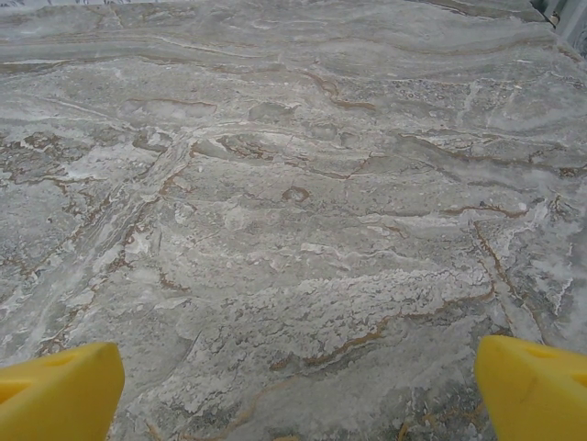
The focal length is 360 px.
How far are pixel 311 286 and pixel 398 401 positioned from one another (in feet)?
0.196

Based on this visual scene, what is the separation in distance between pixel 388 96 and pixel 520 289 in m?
0.157

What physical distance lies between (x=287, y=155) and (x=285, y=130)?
0.077 feet

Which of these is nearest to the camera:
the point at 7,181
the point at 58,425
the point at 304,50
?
the point at 58,425

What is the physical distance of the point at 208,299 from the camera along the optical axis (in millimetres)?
166

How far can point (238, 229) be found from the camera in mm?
190

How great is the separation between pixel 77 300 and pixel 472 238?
196 millimetres

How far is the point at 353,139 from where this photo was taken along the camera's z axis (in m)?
0.230

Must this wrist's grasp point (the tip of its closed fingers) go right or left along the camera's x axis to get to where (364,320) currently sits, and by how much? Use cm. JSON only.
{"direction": "right", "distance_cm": 3.0}

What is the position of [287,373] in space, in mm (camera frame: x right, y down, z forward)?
(-3, 62, 146)

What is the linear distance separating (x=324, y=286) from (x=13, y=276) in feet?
0.502

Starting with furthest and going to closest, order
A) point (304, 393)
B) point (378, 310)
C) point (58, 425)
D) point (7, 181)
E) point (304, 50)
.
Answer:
1. point (304, 50)
2. point (7, 181)
3. point (378, 310)
4. point (304, 393)
5. point (58, 425)

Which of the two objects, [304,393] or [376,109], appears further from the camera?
[376,109]

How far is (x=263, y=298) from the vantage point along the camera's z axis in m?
0.166

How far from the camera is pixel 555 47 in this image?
0.295 m

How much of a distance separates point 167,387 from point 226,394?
2.4 centimetres

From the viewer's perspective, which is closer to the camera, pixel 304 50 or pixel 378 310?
pixel 378 310

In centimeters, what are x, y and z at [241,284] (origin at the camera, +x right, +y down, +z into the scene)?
(-2.5, 3.0, 17.0)

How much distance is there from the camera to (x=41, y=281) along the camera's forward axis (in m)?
0.173

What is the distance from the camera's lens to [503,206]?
0.641 feet

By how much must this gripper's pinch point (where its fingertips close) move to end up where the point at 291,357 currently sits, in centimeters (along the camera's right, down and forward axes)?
(-0.3, 2.2, 5.6)

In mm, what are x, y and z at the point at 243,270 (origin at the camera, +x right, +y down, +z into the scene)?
(-25, 24, 175)

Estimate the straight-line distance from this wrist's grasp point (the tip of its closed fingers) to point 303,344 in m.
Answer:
0.062

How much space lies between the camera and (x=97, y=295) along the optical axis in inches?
6.62

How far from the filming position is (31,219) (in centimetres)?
19.6

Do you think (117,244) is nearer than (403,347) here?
No

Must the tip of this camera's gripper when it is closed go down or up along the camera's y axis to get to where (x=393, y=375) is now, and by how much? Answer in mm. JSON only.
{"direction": "down", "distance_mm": 27}
